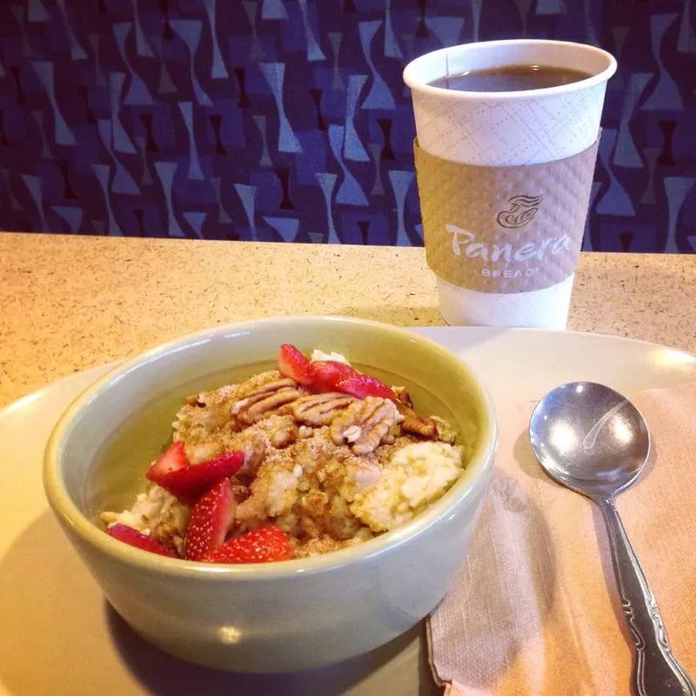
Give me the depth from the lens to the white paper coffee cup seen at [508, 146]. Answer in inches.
about 17.8 in
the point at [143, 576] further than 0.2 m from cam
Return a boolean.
true
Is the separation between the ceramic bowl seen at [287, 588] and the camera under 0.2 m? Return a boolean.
false
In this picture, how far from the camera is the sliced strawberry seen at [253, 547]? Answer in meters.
about 0.352 m
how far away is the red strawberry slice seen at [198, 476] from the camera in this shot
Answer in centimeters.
about 38.3 cm
